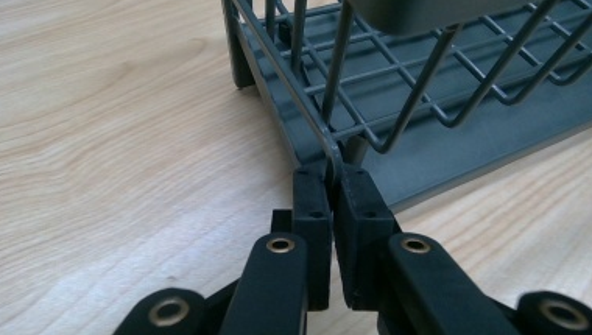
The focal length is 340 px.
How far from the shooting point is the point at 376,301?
0.252 ft

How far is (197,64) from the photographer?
18.2 cm

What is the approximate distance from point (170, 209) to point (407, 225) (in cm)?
9.7

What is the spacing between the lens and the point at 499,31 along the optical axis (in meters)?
0.18

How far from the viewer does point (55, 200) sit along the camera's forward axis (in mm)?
135

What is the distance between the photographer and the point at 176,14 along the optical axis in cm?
20.4

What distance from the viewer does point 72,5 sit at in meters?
0.20

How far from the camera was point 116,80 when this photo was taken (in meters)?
0.17

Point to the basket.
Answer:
[446, 72]

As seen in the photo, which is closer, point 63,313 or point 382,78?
point 63,313

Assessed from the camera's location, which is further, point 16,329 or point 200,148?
point 200,148

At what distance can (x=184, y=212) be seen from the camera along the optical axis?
138 mm

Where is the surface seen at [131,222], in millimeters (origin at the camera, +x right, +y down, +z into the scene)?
(-65, 22, 133)

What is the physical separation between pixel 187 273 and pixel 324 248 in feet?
0.23

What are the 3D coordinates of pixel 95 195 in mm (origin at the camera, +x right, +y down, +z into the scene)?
(-82, 12, 138)

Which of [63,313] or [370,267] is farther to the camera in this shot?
[63,313]

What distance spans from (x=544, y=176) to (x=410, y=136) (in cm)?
7.6
